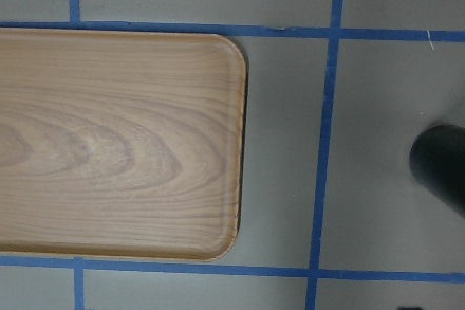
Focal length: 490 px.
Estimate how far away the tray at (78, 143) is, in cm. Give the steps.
Actual span ≈ 22.1 cm
Edges: (76, 253), (84, 31)
Span in the image = √((84 - 76)² + (253 - 31)²) = 222 px
Depth = focal length × actual span / span in the image = 490 × 22.1 / 222 = 48.8 cm
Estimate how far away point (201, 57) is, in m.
0.46
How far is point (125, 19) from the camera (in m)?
0.45
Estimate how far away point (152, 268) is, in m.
0.50
